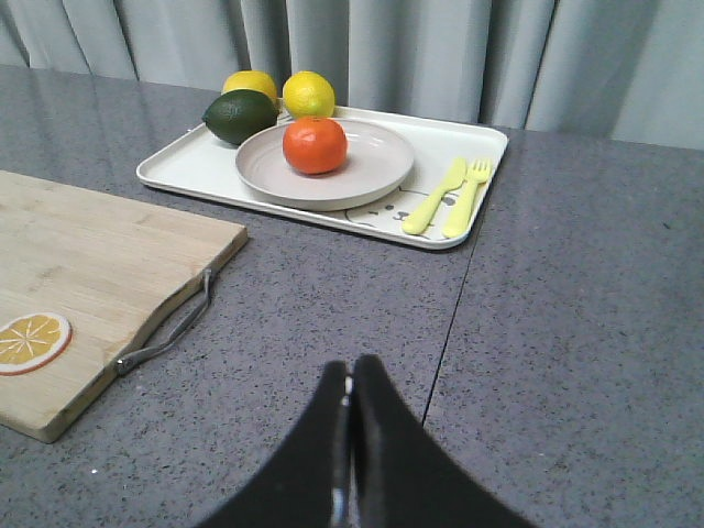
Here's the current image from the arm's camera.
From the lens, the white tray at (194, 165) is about 0.638 meters away.
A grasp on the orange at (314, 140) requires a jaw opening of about 0.069 meters.
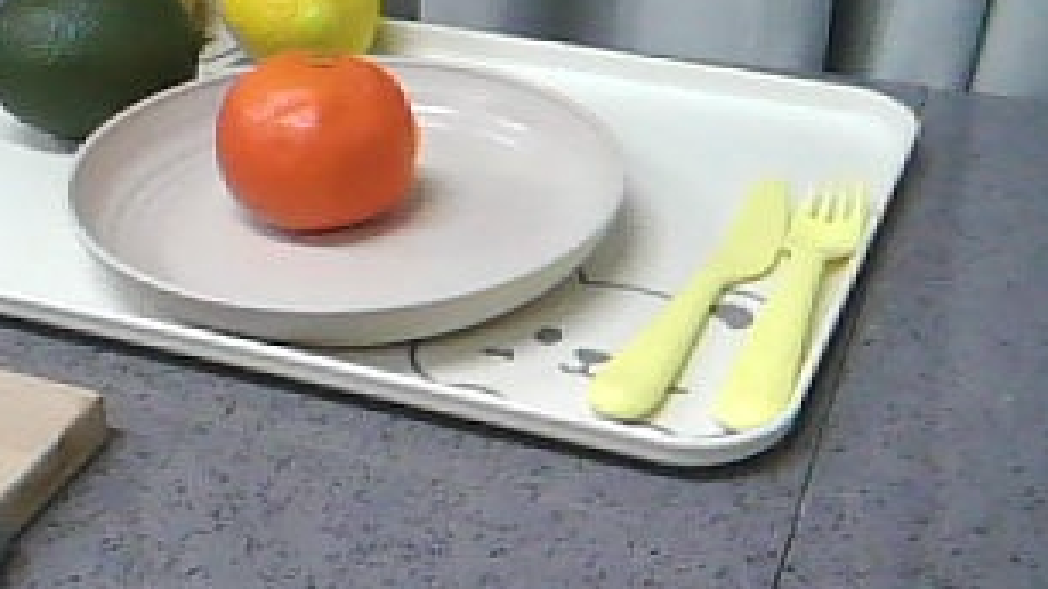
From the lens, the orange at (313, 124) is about 0.571 meters away.
